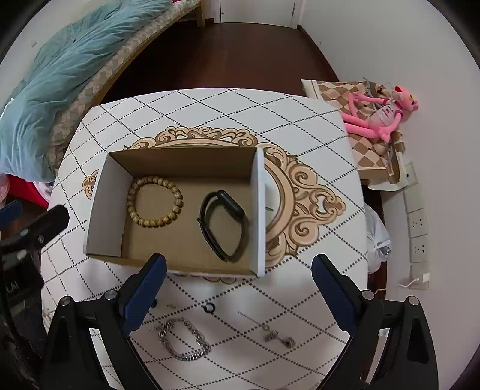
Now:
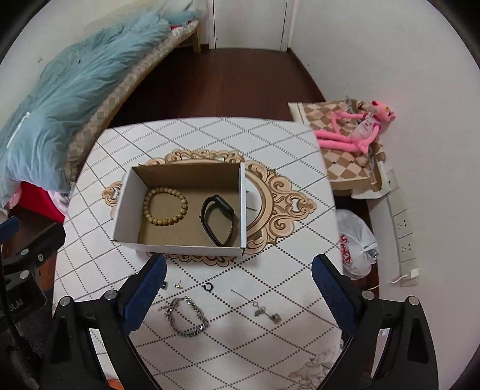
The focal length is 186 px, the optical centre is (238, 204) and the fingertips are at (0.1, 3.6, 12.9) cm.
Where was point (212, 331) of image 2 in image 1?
[214, 355]
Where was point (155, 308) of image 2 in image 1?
[147, 327]
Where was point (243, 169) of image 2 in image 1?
[261, 157]
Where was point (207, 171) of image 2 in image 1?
[208, 156]
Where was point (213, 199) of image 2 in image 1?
[217, 195]
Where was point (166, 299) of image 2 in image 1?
[159, 319]
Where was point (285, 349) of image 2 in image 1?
[296, 372]
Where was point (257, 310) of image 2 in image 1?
[269, 334]
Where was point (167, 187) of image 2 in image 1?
[156, 176]
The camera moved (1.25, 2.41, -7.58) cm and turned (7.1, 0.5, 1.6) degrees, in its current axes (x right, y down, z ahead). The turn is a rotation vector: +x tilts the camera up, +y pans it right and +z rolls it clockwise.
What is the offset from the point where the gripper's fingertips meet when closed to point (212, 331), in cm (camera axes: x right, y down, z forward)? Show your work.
Same point in image 1: (214, 355)
Lens distortion: too large to triangulate
Estimated depth ≈ 22.2 cm
Right of the camera ≈ -3.8 cm
Down from the camera ≈ 18.5 cm
From the fingertips = (right, down, depth) − fingertips = (-3.8, 18.5, 22.2) − (0.1, 3.6, 12.9) = (-3.9, 14.9, 9.3) cm
Would closing now pinch that exact spot? no
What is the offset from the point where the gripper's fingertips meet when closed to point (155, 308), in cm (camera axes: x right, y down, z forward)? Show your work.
Same point in image 1: (147, 327)
Lens distortion: too large to triangulate
Estimated depth ≈ 23.1 cm
Right of the camera ≈ -12.8 cm
Down from the camera ≈ 16.0 cm
From the fingertips = (right, down, depth) − fingertips = (-12.8, 16.0, 23.1) − (0.1, 3.6, 12.9) = (-12.9, 12.4, 10.2) cm
Would closing now pinch that exact spot? no
